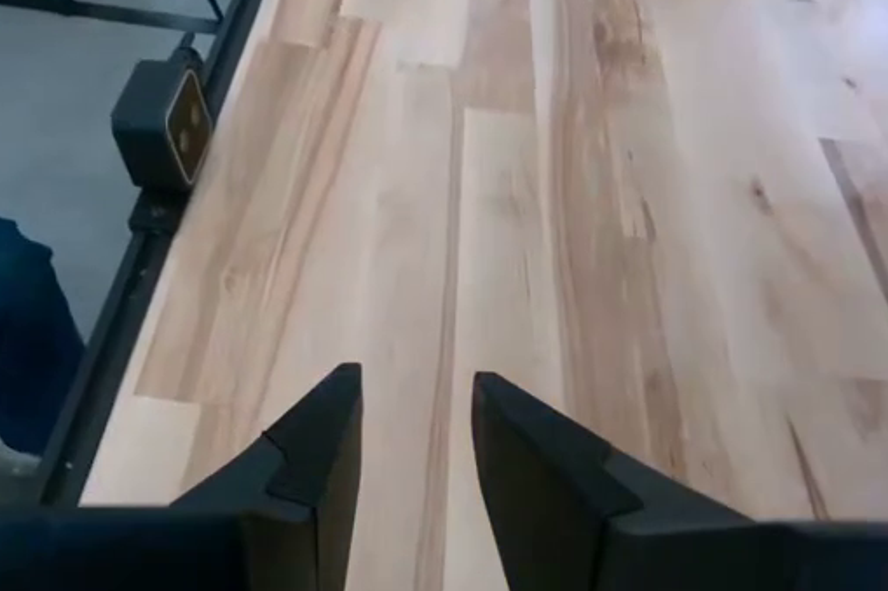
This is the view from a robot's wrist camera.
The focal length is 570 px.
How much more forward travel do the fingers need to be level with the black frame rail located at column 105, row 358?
around 12.3 cm

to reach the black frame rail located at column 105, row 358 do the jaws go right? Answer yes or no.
no

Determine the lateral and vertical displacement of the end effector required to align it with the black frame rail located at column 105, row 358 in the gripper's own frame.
12.4 cm to the left, 5.6 cm down

